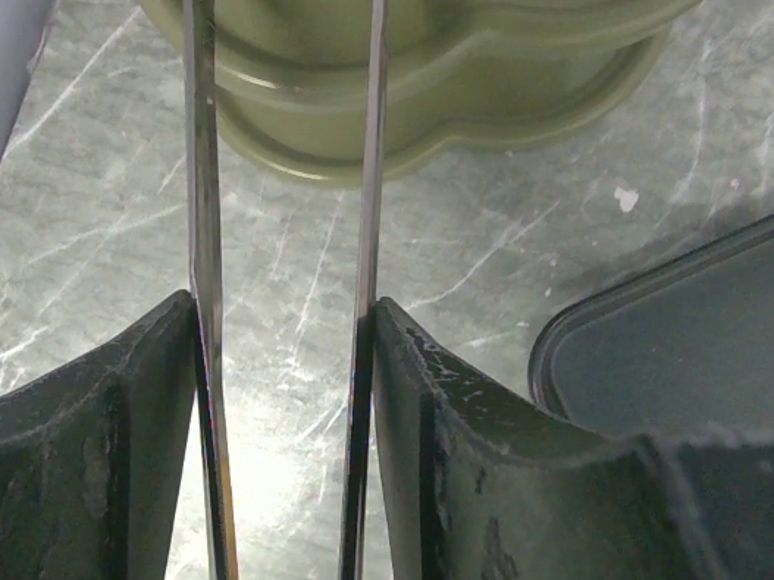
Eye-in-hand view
Question: fingers to the black tray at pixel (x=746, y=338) how far
Tell me briefly.
Answer: About 28 cm from the black tray.

